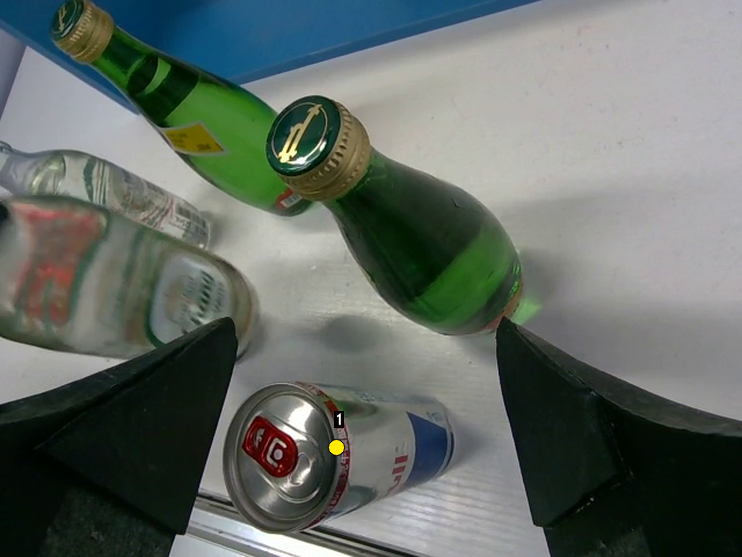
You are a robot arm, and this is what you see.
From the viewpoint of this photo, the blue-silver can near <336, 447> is 15.7 cm away.
